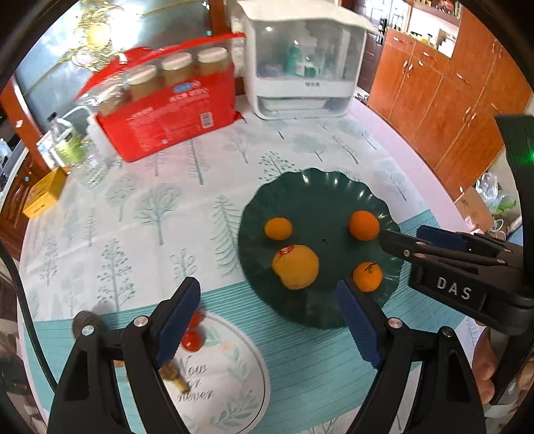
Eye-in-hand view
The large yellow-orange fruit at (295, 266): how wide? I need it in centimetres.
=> 5.0 centimetres
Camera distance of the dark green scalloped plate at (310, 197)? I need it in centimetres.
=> 31.5 centimetres
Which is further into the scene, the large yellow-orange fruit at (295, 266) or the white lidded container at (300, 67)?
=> the white lidded container
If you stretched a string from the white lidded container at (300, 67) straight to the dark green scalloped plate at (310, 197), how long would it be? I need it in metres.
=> 0.284 metres
